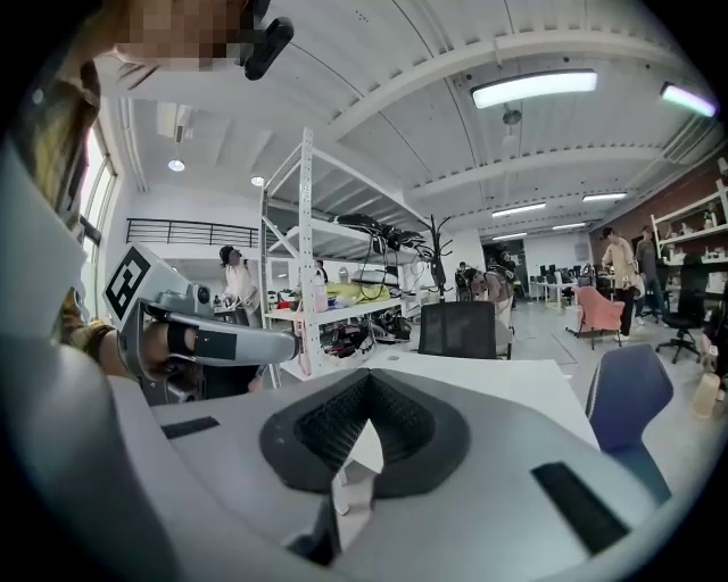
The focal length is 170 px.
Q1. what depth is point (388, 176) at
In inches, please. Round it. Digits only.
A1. 96

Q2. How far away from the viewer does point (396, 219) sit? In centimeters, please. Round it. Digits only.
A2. 188

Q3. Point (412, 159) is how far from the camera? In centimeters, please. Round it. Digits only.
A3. 218

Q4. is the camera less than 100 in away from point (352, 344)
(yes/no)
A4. yes

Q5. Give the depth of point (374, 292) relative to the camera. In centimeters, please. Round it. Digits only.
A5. 109

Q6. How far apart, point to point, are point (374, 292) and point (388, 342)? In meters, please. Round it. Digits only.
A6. 0.55

